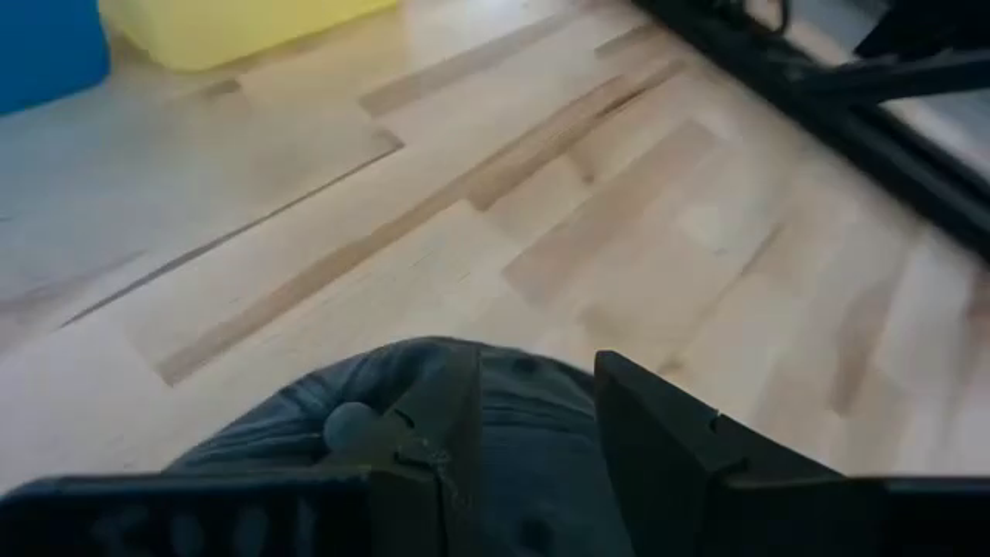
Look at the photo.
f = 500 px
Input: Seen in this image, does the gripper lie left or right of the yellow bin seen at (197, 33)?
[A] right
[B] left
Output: A
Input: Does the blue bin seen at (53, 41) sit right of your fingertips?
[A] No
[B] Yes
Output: A
